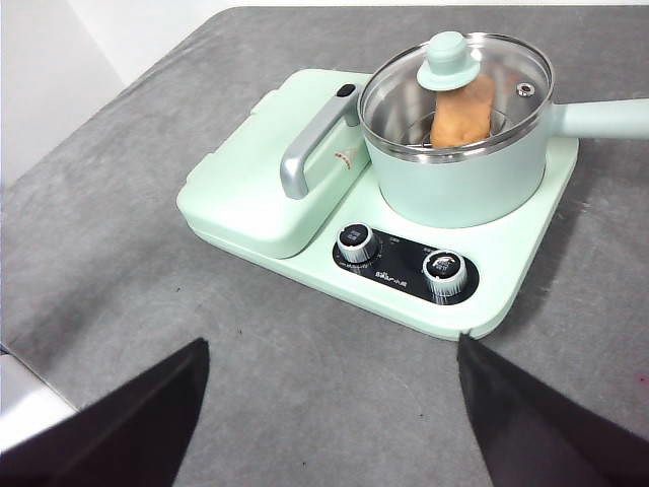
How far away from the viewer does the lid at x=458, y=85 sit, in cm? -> 35.7 cm
